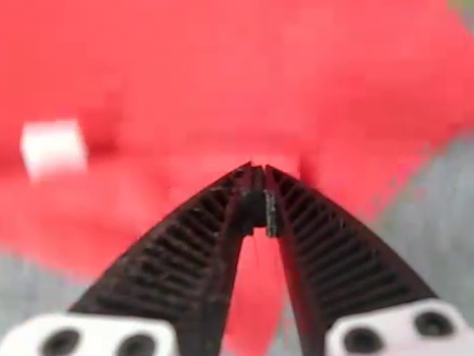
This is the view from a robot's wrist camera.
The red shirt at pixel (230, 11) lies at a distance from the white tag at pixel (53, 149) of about 8.2 cm.
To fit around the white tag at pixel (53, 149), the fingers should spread 2.3 cm.
